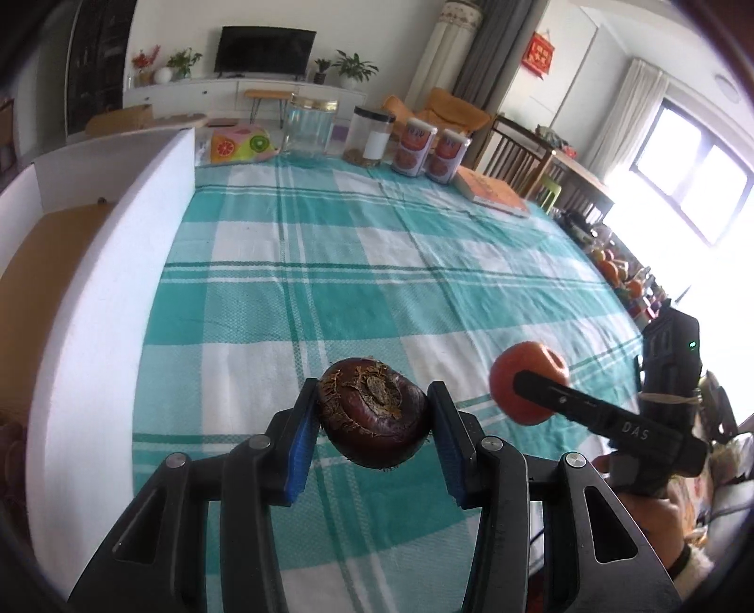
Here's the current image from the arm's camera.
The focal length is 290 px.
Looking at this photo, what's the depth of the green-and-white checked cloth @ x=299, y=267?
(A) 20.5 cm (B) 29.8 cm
B
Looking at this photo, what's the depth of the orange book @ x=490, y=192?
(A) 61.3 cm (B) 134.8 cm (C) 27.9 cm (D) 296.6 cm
A
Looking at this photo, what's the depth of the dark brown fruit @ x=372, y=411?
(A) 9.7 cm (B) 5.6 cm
A
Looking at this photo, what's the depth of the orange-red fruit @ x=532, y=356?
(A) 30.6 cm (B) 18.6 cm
B
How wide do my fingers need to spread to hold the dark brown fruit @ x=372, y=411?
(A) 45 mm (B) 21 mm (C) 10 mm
A
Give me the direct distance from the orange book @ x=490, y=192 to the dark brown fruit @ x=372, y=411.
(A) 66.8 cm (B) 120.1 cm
A
